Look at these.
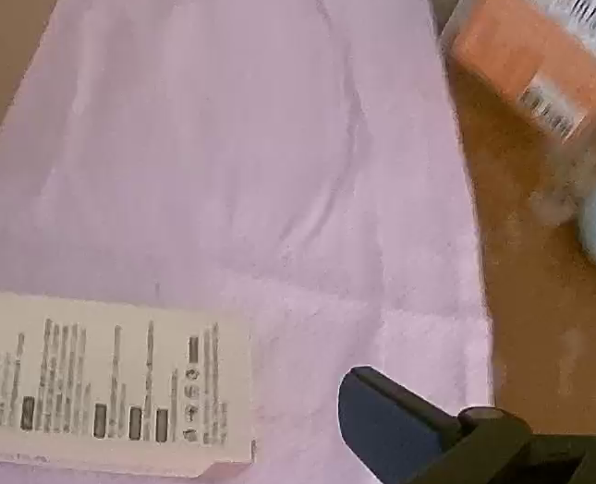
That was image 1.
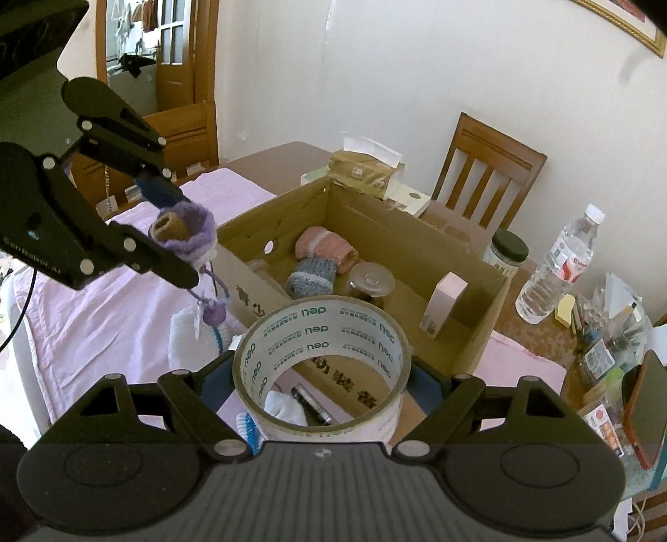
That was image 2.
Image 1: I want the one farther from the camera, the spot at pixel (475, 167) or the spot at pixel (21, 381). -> The spot at pixel (475, 167)
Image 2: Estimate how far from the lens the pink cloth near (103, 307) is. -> 34.4cm
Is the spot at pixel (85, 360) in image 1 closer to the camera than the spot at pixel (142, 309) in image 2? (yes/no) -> Yes
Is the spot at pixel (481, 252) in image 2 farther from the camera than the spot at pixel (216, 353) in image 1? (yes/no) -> Yes
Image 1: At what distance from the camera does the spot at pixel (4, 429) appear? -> 15.8cm
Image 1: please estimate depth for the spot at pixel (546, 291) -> 27.0cm
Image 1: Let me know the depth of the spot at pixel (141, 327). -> 18.8cm
